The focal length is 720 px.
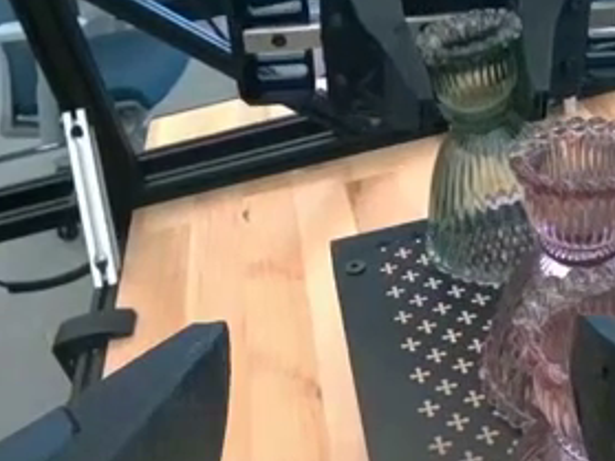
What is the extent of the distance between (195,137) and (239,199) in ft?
0.470

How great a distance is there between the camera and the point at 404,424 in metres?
0.247

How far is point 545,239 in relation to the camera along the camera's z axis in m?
0.203

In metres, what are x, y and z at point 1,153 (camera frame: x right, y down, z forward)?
(-1.227, -0.312, 2.909)

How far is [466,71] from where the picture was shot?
0.856ft

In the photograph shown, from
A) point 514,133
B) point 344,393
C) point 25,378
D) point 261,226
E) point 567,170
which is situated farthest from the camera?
point 25,378

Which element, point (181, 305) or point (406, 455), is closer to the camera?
point (406, 455)

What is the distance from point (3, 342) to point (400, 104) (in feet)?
6.235

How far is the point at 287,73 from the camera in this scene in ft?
1.008

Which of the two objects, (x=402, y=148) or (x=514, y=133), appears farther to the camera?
(x=402, y=148)

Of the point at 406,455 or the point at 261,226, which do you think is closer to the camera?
the point at 406,455

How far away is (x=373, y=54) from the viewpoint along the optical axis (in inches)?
10.63

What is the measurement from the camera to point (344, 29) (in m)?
0.270

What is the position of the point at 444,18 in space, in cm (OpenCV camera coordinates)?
(5.6, -8.6, 28.5)

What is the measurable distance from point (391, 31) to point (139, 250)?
412 mm

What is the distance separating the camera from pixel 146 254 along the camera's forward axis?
611 mm

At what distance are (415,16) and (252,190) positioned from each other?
0.380 metres

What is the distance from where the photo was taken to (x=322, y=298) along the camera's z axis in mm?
513

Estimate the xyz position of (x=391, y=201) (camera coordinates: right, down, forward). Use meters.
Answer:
(0.070, -0.024, 0.588)

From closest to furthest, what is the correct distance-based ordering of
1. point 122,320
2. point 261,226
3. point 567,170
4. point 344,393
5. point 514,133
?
1. point 567,170
2. point 514,133
3. point 344,393
4. point 122,320
5. point 261,226

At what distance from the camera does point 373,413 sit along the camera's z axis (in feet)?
0.833

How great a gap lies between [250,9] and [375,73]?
0.201ft

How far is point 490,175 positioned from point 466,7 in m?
0.070
